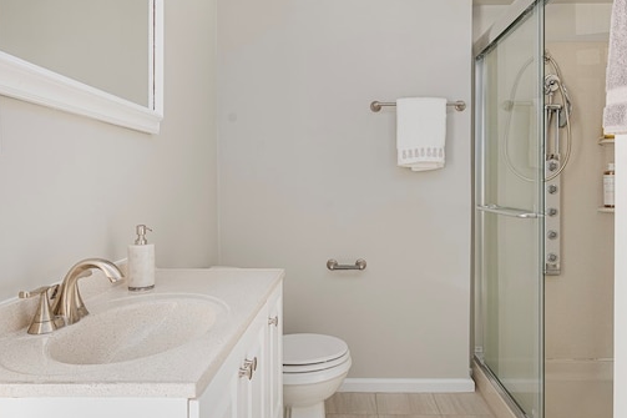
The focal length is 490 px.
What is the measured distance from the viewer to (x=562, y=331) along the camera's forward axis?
186 centimetres

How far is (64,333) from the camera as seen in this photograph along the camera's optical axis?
109cm

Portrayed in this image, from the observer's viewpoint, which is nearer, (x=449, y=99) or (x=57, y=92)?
(x=57, y=92)

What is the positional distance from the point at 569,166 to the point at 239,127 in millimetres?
1614

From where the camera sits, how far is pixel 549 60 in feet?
6.00

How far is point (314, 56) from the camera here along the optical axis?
2572 mm

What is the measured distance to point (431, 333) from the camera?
2.61m

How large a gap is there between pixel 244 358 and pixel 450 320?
1709mm

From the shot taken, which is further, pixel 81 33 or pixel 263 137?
pixel 263 137

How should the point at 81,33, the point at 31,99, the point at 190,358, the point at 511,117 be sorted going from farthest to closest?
the point at 511,117 > the point at 81,33 > the point at 31,99 > the point at 190,358

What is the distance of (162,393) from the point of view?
0.80 metres

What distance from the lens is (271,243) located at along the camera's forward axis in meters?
2.64

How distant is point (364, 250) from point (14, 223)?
5.84 ft

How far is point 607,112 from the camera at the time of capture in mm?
1045

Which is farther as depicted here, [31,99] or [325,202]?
[325,202]

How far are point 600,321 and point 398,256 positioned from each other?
104 centimetres

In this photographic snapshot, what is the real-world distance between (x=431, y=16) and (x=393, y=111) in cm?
54

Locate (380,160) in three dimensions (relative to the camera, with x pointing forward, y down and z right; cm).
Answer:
(258, -26, 36)

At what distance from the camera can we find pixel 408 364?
263 cm

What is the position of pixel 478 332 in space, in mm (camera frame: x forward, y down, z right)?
(2749, 704, 942)

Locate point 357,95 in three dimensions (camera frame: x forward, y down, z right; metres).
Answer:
(2.57, -0.61, 0.24)

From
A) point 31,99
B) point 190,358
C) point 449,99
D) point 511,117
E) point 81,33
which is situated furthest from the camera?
point 449,99

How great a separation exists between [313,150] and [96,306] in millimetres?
1530
